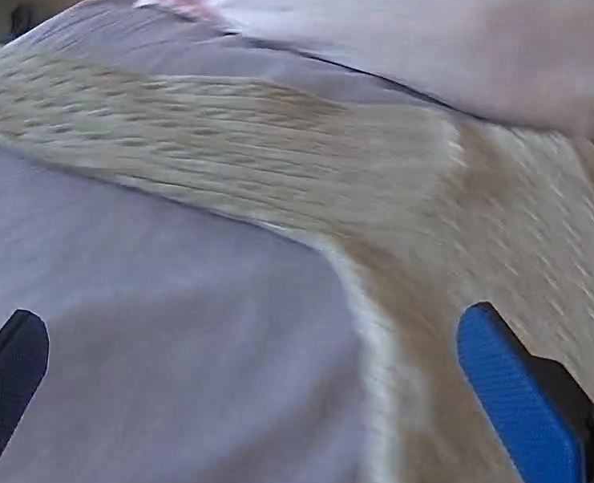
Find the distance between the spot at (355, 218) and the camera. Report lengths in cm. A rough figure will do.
23 centimeters
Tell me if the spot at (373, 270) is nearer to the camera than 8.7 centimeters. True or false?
false
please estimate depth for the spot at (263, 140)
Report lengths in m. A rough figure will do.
0.25 meters
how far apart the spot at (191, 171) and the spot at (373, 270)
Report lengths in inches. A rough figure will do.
4 inches
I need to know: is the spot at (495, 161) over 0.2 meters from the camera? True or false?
true
